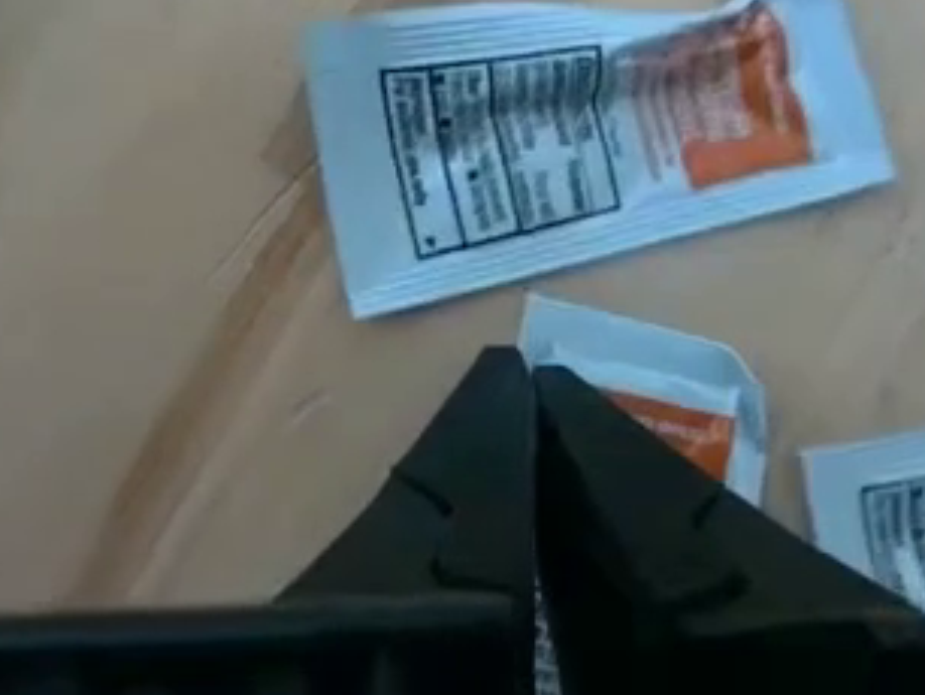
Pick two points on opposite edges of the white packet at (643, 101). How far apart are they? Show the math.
Real size ≈ 4.8 cm
Opposite edges: (326, 174), (853, 53)
Size in the image = √((853 - 326)² + (174 - 53)²) = 541 px
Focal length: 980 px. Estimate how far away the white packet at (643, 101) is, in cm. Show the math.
Depth = focal length · real size / size in the image = 980 · 4.8 / 541 = 8.7 cm
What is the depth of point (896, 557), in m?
0.087
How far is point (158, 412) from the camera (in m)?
0.087
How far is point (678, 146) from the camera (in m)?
0.088
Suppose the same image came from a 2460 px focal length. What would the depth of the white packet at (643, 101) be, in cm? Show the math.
Depth = focal length · real size / size in the image = 2460 · 4.8 / 541 = 21.8 cm
